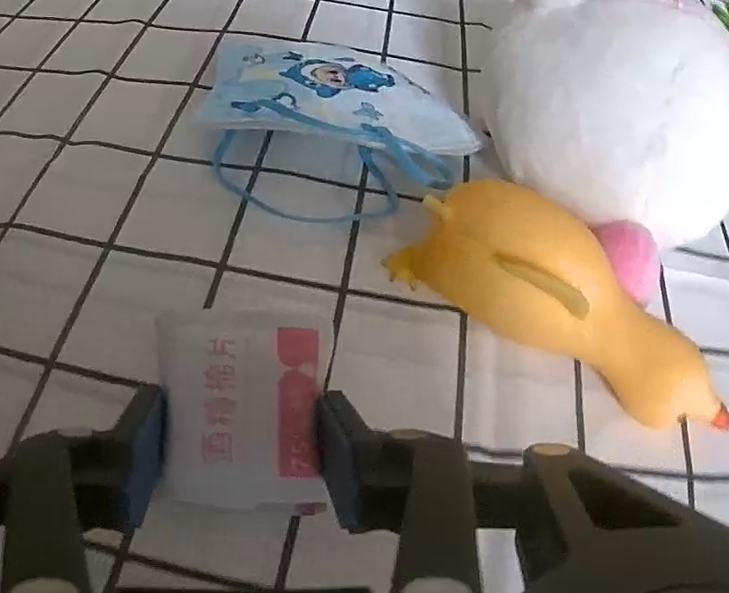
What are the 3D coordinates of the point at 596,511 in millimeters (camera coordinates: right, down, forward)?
(32, 29, 84)

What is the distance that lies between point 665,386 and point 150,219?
16.9cm

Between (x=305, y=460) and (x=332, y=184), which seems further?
(x=332, y=184)

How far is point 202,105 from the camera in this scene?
232 millimetres

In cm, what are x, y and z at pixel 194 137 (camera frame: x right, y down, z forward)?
(-6.3, -6.0, 24.0)

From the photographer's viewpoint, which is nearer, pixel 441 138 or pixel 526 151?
pixel 526 151

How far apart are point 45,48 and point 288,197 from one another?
0.504 feet

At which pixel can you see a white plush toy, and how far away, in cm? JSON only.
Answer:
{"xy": [625, 113], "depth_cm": 18.6}

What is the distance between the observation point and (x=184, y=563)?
0.14 m

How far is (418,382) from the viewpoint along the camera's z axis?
18.7cm

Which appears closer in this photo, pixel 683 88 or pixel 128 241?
pixel 683 88

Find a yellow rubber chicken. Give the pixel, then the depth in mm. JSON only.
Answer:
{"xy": [542, 285], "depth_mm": 178}

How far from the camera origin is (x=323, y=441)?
124 mm

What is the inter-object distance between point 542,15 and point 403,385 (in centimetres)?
12.4

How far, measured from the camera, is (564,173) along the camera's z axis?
203 mm

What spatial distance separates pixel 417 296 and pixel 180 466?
10.2 centimetres

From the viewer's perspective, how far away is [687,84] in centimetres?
18.0

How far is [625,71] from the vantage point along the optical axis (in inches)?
7.20

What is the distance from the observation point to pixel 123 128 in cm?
23.9
